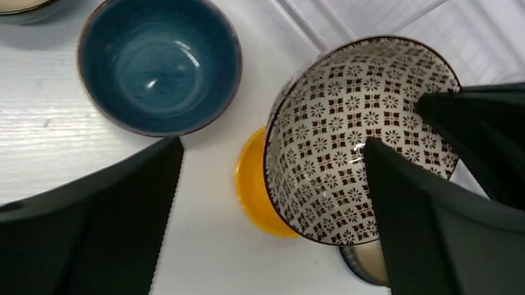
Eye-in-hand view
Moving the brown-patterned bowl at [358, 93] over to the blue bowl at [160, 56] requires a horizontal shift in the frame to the left.
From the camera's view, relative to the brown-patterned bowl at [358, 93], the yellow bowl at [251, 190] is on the left.
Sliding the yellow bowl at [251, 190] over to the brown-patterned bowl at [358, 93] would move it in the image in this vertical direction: up.
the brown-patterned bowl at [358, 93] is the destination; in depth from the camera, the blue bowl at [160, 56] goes closer
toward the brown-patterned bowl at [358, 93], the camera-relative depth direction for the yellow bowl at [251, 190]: closer
